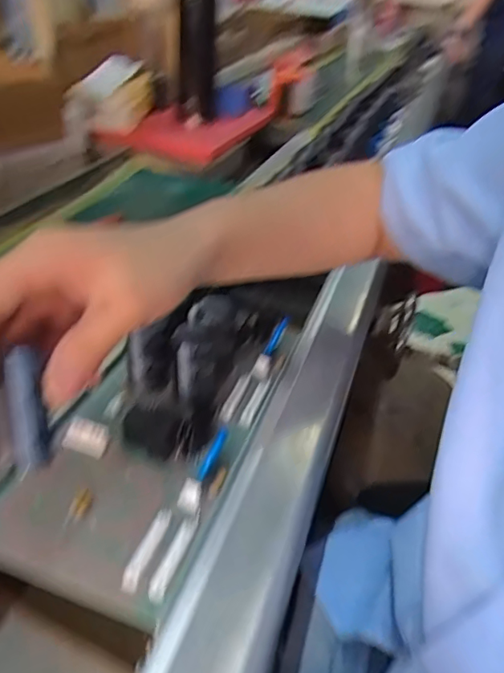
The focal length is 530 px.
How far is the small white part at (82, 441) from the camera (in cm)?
32.8
